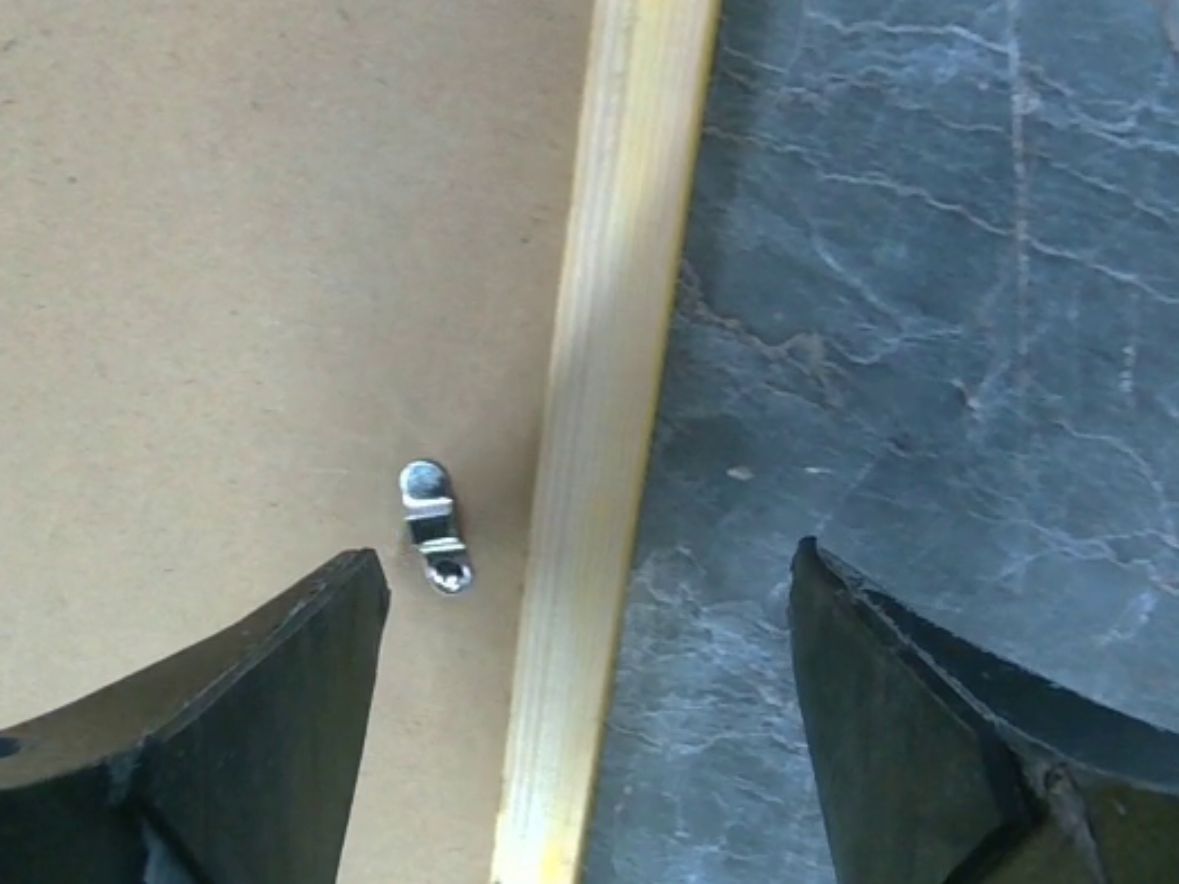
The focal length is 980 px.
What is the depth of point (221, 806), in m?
0.084
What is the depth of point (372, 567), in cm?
13.9
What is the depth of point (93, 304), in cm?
16.1
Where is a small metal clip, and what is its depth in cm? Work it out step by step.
Location: (421, 477)
Edges: (418, 463), (450, 594)
Size in the image = √((450 − 418)² + (594 − 463)²) = 135 px
Real size ≈ 2.4 cm
Distance = focal length × real size / size in the image = 980 × 2.4 / 135 = 17.4 cm
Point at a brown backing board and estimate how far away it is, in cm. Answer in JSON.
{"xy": [111, 181], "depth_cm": 15.4}
